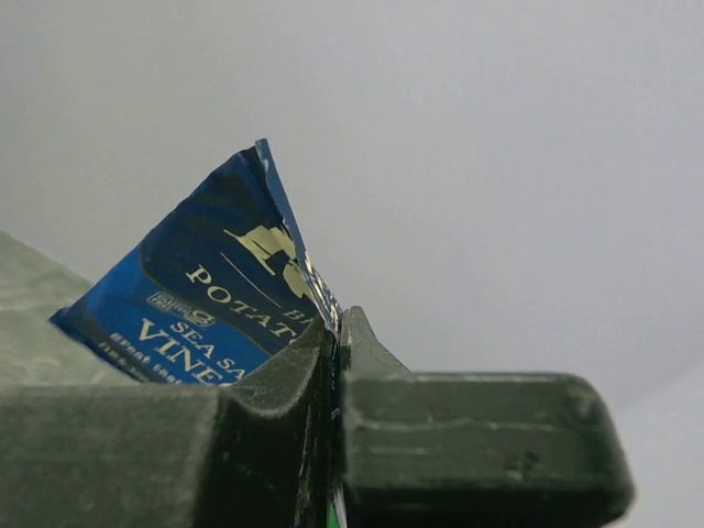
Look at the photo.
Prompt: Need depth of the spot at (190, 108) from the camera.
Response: 0.510 m

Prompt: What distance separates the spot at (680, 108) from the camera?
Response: 0.449 m

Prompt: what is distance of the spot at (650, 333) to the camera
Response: 0.567 m

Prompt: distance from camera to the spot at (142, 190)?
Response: 0.575 m

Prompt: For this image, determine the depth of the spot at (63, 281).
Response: 0.638 m

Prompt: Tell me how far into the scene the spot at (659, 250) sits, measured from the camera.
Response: 0.519 m

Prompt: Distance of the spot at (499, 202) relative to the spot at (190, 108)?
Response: 0.385 m

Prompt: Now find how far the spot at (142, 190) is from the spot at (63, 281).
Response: 0.205 m

